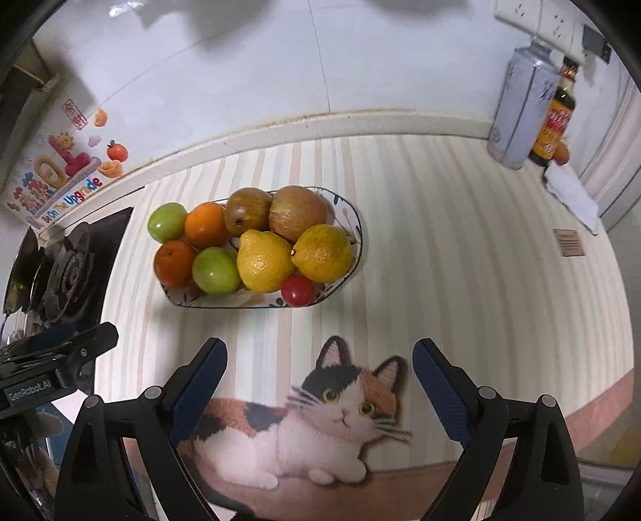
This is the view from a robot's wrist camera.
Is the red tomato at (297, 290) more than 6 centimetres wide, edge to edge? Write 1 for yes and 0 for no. 0
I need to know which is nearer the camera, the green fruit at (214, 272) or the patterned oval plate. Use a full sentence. Weighing the green fruit at (214, 272) against the patterned oval plate for camera distance, the nearer is the green fruit.
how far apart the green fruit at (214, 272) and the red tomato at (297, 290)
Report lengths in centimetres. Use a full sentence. As the crow flies, the green fruit at (214, 272) to the red tomato at (297, 290) is 9.3 centimetres.
